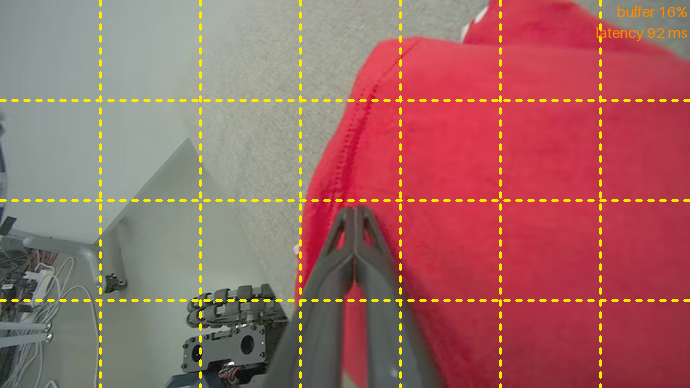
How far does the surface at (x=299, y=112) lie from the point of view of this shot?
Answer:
~21.8cm.
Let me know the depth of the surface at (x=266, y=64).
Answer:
~27.2cm.
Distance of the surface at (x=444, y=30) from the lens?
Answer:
~17.3cm.
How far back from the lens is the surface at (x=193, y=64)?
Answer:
~38.4cm.
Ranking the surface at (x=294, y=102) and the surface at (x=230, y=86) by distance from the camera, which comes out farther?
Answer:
The surface at (x=230, y=86).
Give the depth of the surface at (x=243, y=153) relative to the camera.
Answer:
~24.3cm.
